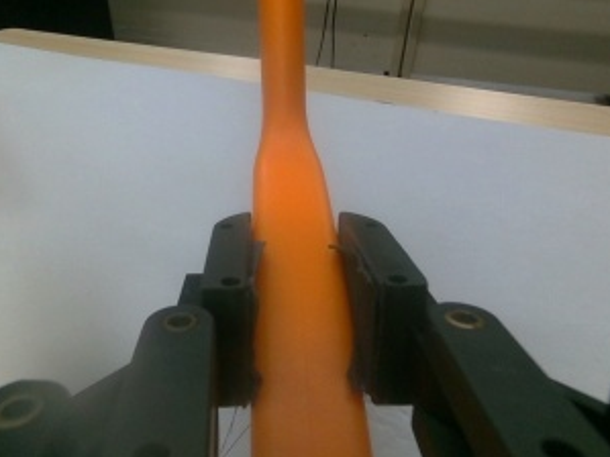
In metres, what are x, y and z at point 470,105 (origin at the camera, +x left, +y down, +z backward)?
(-0.147, -0.111, -0.414)

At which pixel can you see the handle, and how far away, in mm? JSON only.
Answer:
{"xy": [292, 266], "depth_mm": 99}

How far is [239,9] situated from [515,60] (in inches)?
32.72

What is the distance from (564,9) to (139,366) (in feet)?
4.78

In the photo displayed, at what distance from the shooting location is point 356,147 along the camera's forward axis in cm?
31.9

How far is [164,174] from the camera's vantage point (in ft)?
0.95

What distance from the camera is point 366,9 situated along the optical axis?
132.9 centimetres

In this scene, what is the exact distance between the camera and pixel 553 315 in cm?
21.7

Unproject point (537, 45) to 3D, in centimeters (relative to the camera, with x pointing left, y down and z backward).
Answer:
(-63.0, -49.9, -127.4)

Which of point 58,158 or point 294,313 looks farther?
point 58,158

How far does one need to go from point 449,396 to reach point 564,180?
0.28 meters

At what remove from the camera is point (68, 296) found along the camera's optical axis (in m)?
0.21

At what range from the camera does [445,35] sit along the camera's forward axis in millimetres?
1338

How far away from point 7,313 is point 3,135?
19.1cm

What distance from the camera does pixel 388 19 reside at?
1336 millimetres

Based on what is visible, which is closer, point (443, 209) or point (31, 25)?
point (443, 209)

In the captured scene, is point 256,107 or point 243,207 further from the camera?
point 256,107

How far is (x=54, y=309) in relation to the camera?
20.2cm
